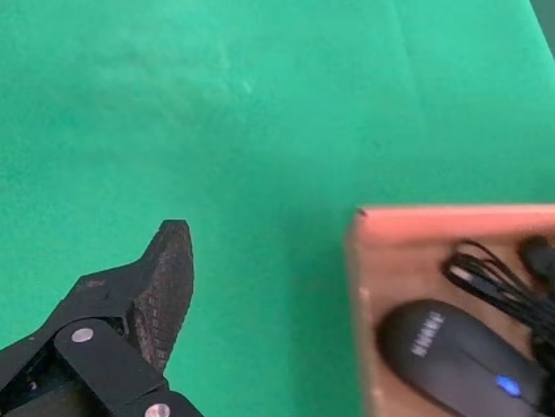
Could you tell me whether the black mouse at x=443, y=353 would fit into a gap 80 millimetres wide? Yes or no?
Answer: yes
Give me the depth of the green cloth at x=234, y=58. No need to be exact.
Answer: 484 millimetres
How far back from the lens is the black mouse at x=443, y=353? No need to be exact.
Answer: 350 millimetres
